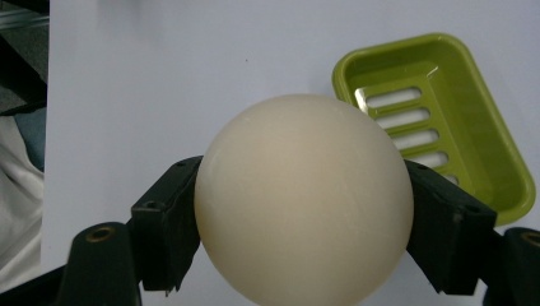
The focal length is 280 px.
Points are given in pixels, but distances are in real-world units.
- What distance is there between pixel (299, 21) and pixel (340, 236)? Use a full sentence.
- Measured point to point, pixel (299, 21) and pixel (340, 236) are 222 mm apart.
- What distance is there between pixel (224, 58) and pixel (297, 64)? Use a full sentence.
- Measured point to point, pixel (224, 58) and pixel (297, 64) are 61 mm apart.
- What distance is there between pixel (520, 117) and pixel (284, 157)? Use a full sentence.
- Measured point to point, pixel (520, 117) and pixel (284, 157) are 231 mm apart.
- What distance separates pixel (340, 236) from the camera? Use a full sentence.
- The estimated depth of pixel (340, 236) from the camera is 63 mm.
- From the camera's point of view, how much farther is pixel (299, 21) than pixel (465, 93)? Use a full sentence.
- Seen from the camera, pixel (299, 21) lies further off than pixel (465, 93) by about 56 mm.
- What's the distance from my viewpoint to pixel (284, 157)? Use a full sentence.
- The camera is separated from pixel (284, 157) by 66 mm.
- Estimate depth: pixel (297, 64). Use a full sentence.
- The distance between the lens and pixel (297, 64) is 228 mm.
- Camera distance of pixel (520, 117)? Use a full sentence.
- From the lens, pixel (520, 117) is about 204 mm away.
